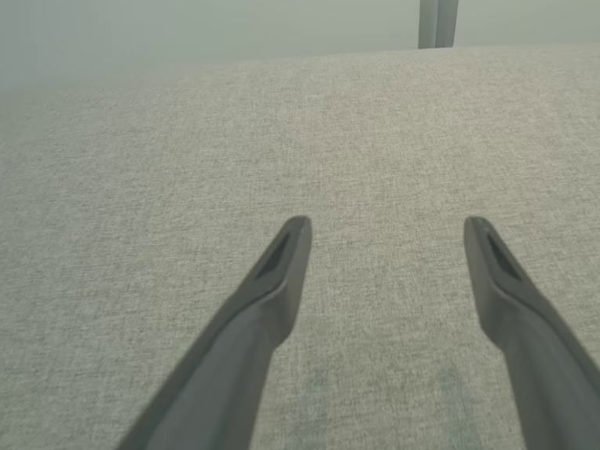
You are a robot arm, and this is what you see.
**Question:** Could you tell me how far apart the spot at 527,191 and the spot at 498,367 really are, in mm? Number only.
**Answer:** 100

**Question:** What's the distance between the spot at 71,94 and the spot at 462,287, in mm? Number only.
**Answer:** 362

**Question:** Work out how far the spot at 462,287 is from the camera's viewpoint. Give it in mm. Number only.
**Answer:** 156

